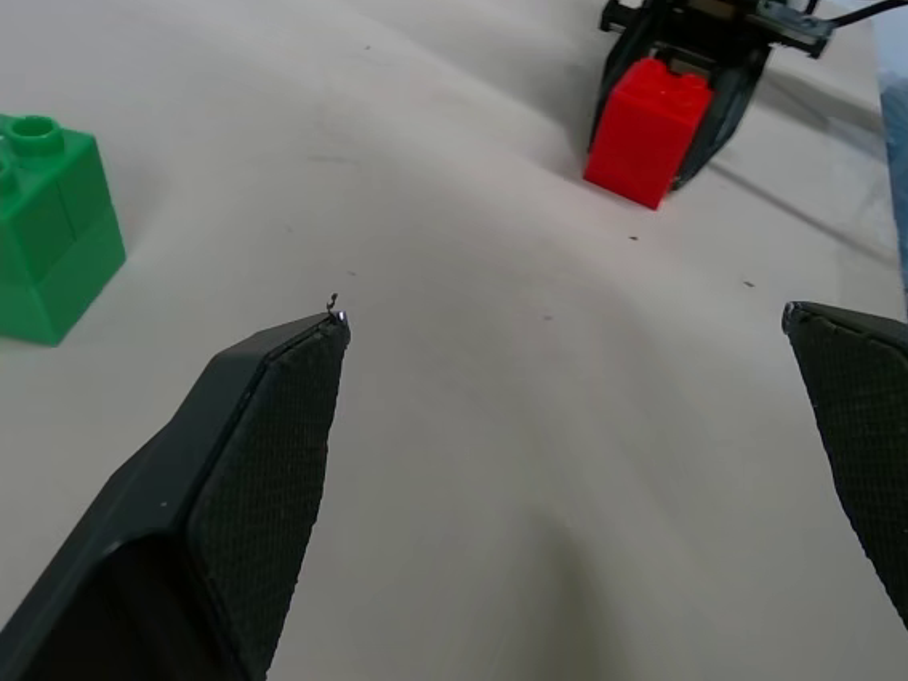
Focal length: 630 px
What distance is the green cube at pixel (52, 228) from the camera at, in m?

roughly 0.140 m

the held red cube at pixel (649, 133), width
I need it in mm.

roughly 34 mm

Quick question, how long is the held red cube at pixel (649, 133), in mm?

roughly 50 mm

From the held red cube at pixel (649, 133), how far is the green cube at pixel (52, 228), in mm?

roughly 181 mm

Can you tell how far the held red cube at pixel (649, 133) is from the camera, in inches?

roughly 8.9 in

